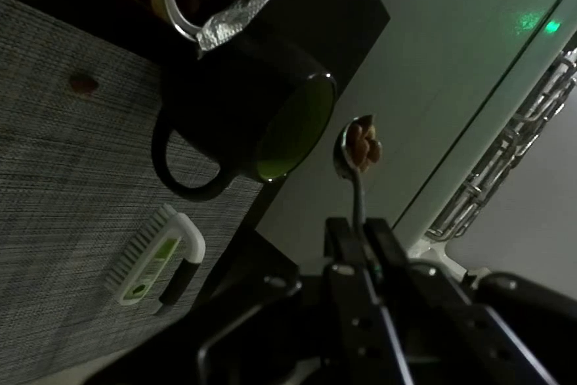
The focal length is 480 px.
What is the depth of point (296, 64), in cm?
30.8
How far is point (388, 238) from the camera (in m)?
0.149
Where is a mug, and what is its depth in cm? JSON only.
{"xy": [250, 97], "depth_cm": 29.7}
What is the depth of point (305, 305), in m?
0.122
